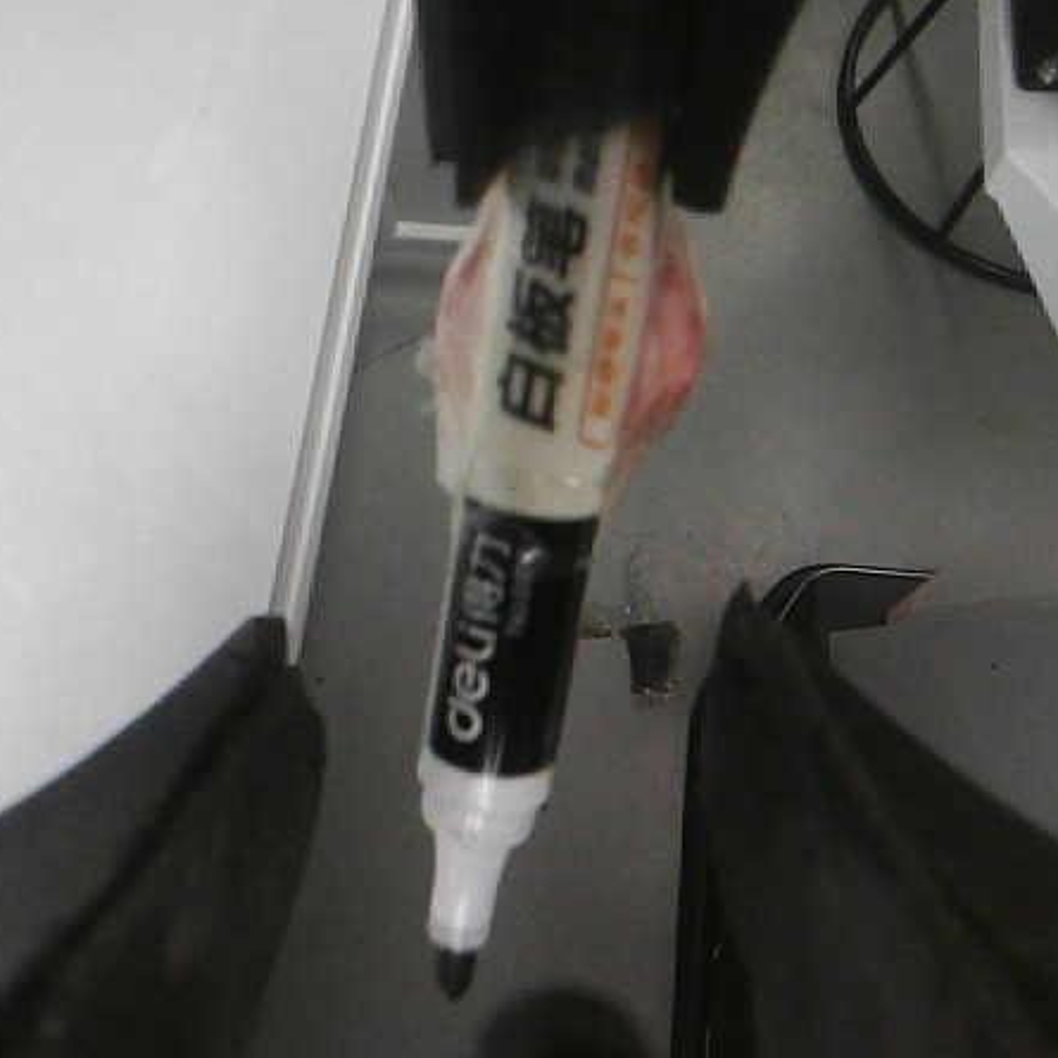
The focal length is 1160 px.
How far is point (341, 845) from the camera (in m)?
1.06
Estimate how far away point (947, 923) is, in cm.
7.2
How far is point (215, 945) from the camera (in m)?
0.09
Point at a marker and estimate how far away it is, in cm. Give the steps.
Pixel: (529, 438)
Edge pixels: (435, 848), (580, 137)
Size in the image = sqrt((580 - 435)**2 + (848 - 137)**2) = 726 px
Physical size ~ 7.7 cm
Distance from the camera = focal length * physical size / size in the image = 1160 * 7.7 / 726 = 12.3 cm
